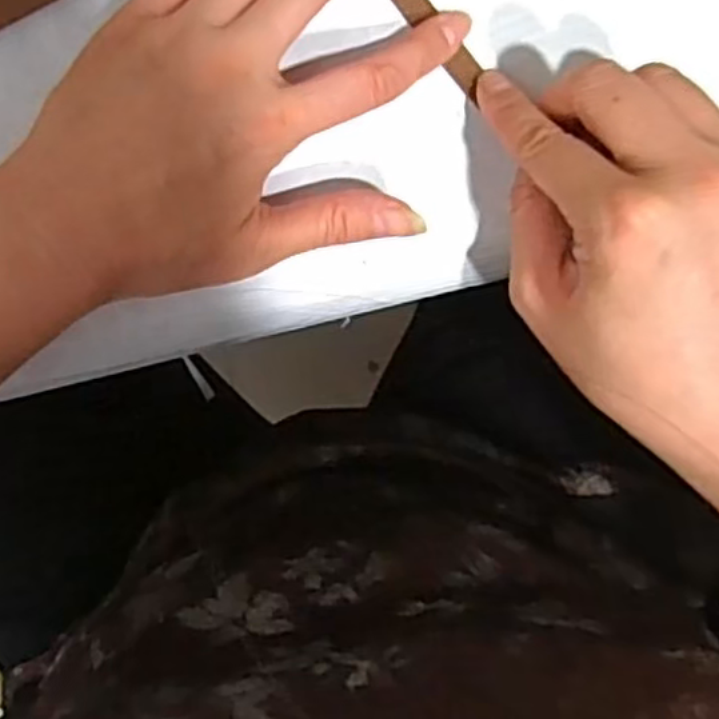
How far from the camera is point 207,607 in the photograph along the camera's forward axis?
1.171 ft

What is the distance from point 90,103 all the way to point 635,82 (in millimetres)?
172

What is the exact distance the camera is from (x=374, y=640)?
31.2 centimetres

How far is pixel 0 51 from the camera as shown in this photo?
29.8 centimetres

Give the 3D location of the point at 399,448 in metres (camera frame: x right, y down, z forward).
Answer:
(0.016, 0.042, 0.464)

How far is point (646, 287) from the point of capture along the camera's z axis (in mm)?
270

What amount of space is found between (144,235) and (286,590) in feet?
0.530

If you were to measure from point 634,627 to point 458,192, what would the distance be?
0.156m

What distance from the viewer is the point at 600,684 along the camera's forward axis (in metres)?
0.275

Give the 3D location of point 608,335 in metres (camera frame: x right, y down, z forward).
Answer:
(0.072, -0.010, 0.282)

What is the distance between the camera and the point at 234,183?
282 millimetres

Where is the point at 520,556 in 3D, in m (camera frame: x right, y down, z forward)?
(0.058, 0.073, 0.370)

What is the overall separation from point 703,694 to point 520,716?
4.9 cm

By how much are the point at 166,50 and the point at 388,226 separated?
0.322 ft

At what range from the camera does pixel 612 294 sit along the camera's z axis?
10.78 inches

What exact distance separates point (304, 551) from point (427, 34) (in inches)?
8.46

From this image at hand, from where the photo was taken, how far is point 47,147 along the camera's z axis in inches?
10.38

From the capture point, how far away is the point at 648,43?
1.080 ft
